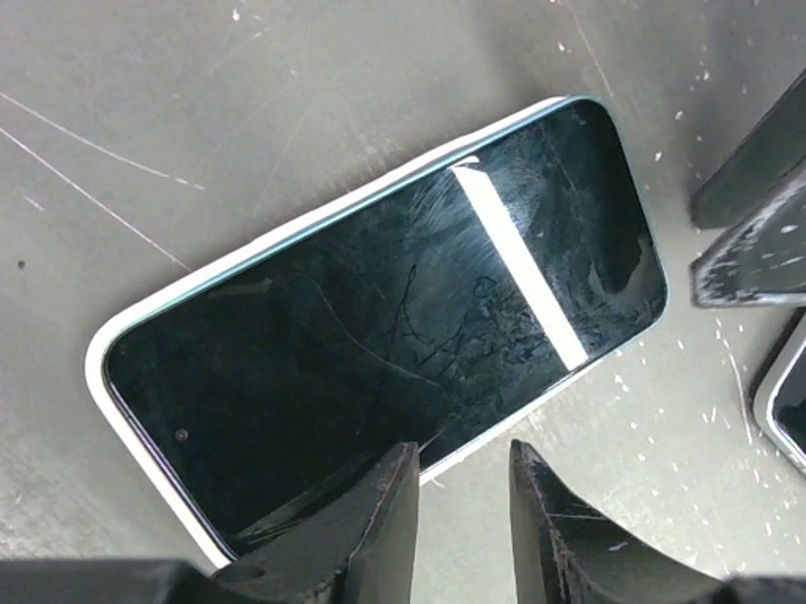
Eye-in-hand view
the phone seen at column 440, row 298 less than 22 millimetres from the end effector fingertips
Answer yes or no.
=> No.
